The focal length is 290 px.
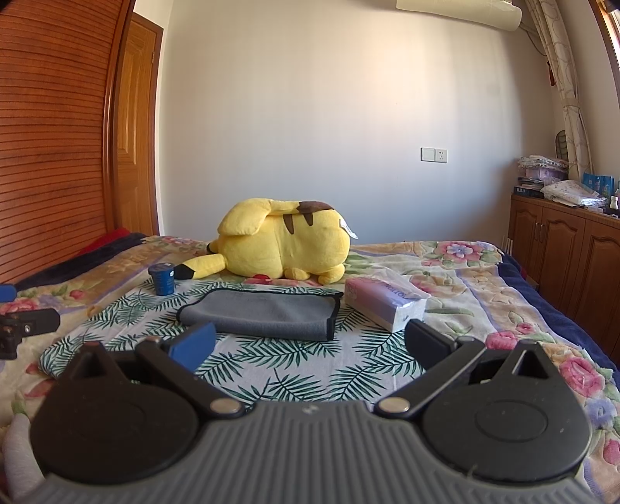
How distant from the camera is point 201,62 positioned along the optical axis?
5.049ft

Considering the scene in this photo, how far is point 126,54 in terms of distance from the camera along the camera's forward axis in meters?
1.204

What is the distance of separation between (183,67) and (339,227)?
1785 millimetres

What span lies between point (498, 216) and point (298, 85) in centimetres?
149.0

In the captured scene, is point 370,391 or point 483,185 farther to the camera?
point 483,185

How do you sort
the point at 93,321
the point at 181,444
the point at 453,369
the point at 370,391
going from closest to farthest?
the point at 181,444, the point at 453,369, the point at 370,391, the point at 93,321

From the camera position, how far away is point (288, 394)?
0.326 metres

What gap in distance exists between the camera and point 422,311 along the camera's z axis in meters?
0.495

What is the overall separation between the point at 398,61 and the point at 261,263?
150.8 centimetres

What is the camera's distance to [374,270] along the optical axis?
0.820 meters

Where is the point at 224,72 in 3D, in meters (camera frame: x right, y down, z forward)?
(-0.570, -1.197, 1.547)

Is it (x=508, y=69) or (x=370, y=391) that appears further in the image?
(x=508, y=69)

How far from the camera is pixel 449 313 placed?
0.558 meters

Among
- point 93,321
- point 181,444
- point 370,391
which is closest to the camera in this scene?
point 181,444

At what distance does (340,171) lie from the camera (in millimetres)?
1639

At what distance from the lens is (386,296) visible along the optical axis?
48.2 cm

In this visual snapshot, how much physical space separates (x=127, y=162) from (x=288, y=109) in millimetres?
1066

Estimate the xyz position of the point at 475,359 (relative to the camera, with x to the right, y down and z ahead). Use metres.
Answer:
(0.048, 0.031, 0.070)

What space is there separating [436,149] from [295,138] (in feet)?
2.780

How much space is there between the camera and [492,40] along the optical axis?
1208mm

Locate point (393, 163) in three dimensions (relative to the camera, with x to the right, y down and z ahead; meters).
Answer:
(0.475, -0.536, 1.575)

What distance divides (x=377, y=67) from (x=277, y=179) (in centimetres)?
93.8

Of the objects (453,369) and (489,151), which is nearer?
(453,369)
